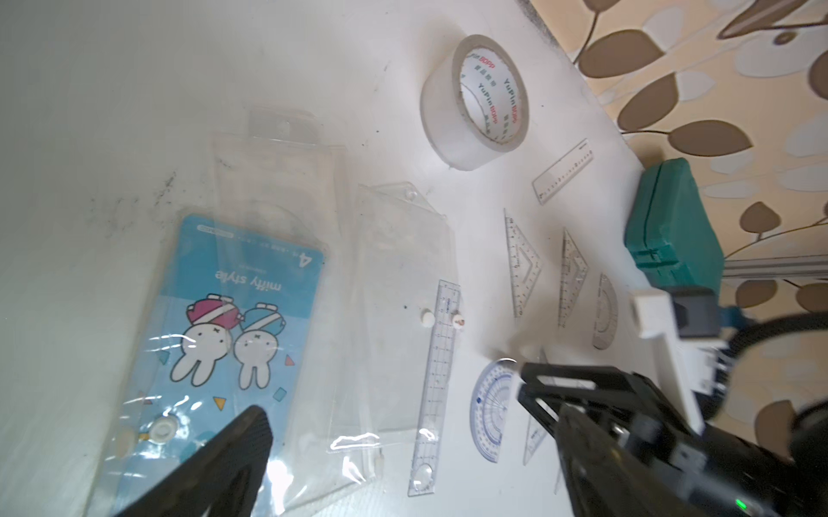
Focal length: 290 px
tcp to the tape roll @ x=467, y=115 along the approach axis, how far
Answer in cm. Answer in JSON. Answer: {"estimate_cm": 19.2}
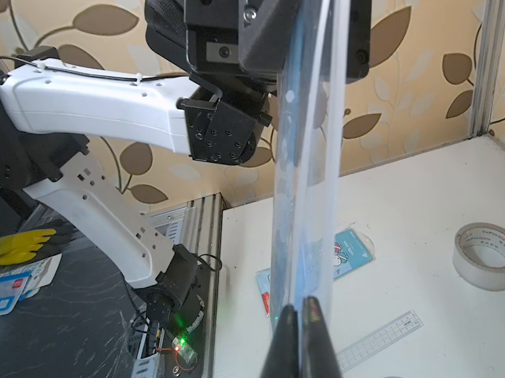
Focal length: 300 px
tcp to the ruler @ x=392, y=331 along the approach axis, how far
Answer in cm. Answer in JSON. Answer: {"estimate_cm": 23.5}
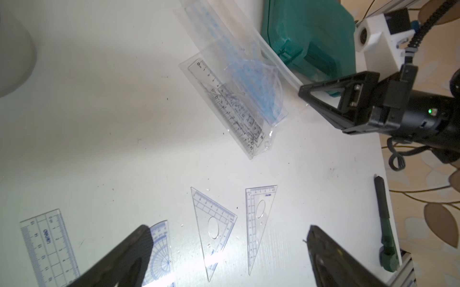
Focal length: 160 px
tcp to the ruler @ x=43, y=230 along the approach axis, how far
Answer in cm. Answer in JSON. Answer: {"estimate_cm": 3.7}
